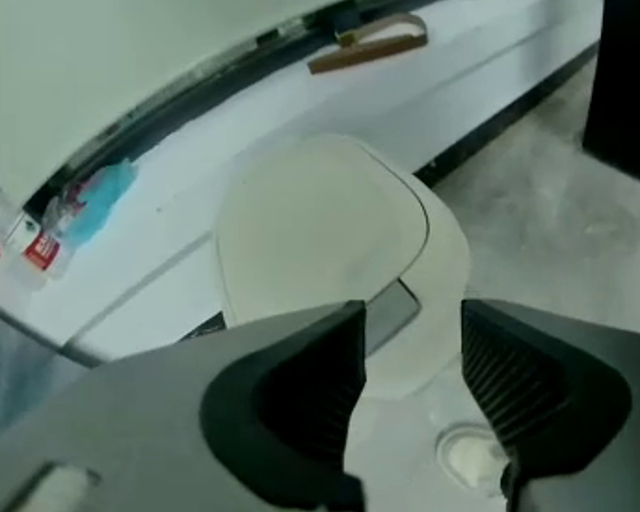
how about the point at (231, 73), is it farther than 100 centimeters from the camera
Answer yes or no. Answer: No.
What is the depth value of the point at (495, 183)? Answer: Looks like 61.7 centimeters.
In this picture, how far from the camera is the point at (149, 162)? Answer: The camera is 60.1 centimeters from the point at (149, 162).
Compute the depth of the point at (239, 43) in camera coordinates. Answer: Depth: 48.6 centimeters.
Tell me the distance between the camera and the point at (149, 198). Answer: The point at (149, 198) sits about 50.2 centimeters away.
